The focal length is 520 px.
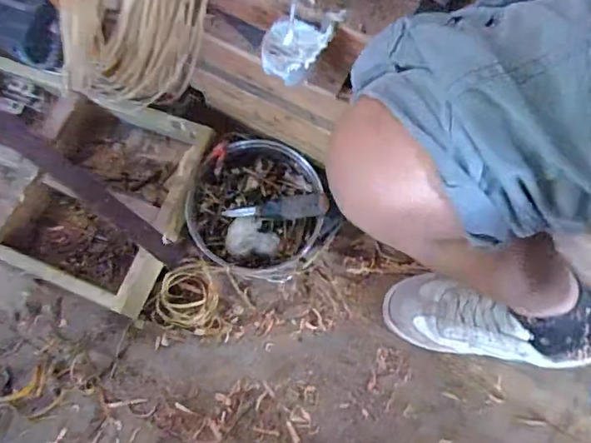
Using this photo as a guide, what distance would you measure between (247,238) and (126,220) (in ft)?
0.49

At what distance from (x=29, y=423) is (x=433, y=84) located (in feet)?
2.01

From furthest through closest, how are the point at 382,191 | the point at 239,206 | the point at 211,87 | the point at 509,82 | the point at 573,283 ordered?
the point at 239,206
the point at 211,87
the point at 573,283
the point at 382,191
the point at 509,82

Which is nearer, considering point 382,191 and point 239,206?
point 382,191

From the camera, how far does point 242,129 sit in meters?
0.72

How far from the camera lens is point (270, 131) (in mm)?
662

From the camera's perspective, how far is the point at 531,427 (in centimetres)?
63.3

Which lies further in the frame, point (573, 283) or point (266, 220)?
point (266, 220)

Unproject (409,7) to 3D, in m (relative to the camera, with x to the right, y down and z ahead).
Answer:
(0.100, -0.187, 0.452)

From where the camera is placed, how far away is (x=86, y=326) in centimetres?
67.0

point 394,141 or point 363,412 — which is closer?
point 394,141

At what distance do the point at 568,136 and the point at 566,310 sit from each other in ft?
0.87

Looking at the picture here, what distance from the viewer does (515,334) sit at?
570 mm

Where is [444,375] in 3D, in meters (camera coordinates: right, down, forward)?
(0.188, 0.195, 0.654)

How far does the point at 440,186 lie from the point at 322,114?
271 mm

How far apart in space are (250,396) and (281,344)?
74 mm

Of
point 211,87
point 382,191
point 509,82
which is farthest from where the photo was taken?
point 211,87

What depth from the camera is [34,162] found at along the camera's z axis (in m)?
0.66

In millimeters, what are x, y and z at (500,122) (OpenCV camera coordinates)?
(124, -60, 313)

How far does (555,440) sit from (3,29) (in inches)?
35.56

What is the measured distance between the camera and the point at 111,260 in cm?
66.7

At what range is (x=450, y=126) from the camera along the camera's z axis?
315 mm

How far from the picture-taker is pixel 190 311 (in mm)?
656
